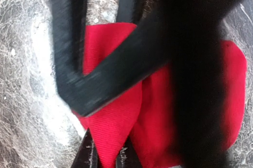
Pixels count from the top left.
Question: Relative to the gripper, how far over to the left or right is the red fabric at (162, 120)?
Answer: Right: 3.4 centimeters

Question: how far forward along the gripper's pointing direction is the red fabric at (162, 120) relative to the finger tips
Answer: 1.3 centimeters

